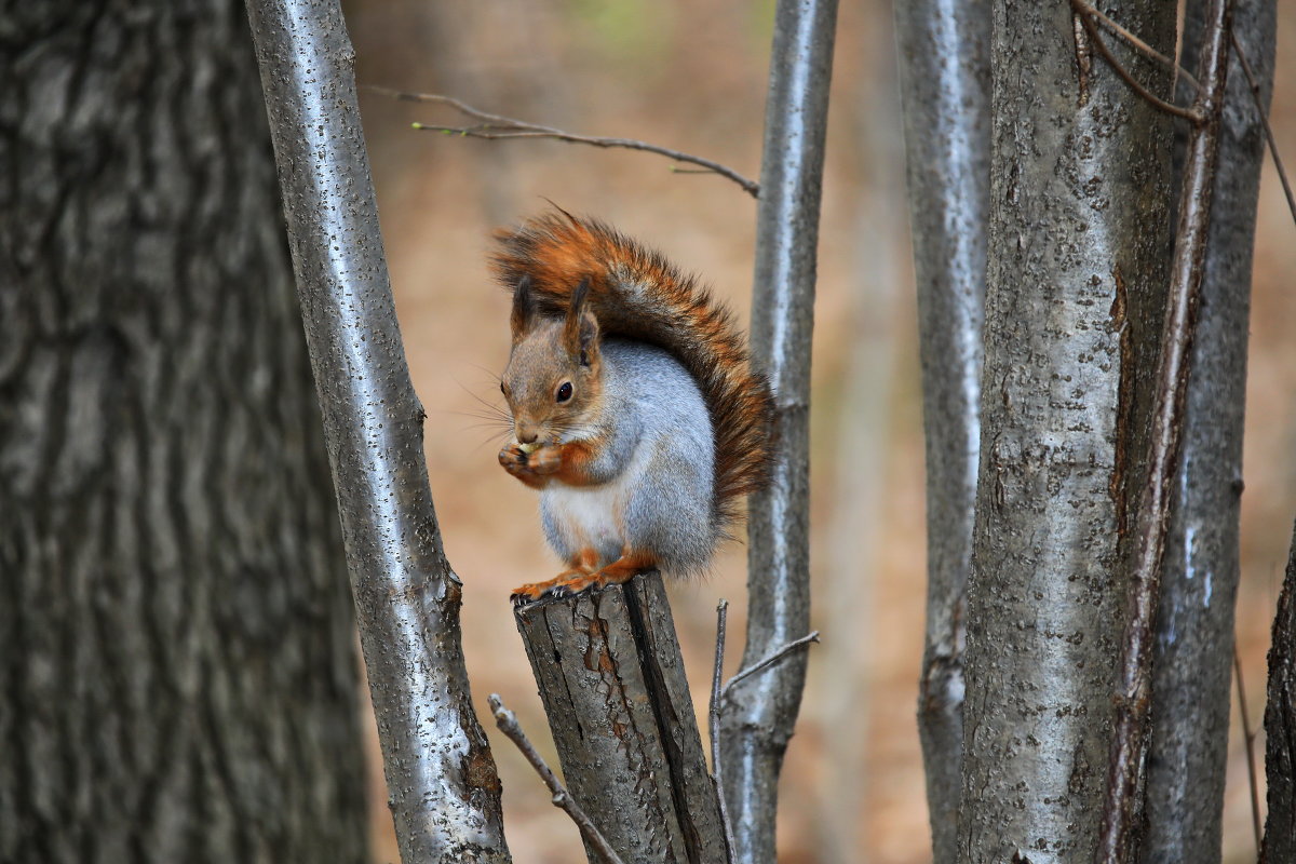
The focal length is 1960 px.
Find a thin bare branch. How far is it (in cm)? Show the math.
Pixel: (537, 130)
Edges: (369, 86), (758, 184)
Apparent size = sqrt((758 - 369)^2 + (184 - 86)^2) = 401 px
Real size ≈ 19.3 cm
Distance from the camera = focal length * real size / apparent size = 1960 * 19.3 / 401 = 94.3 cm
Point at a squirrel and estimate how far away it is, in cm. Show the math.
Pixel: (623, 403)
Edges: (572, 216), (674, 574)
Apparent size = sqrt((674 - 572)^2 + (574 - 216)^2) = 372 px
Real size ≈ 17.6 cm
Distance from the camera = focal length * real size / apparent size = 1960 * 17.6 / 372 = 92.7 cm
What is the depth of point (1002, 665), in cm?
76.2
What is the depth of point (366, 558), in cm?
76.2
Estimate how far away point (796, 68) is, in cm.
92.9
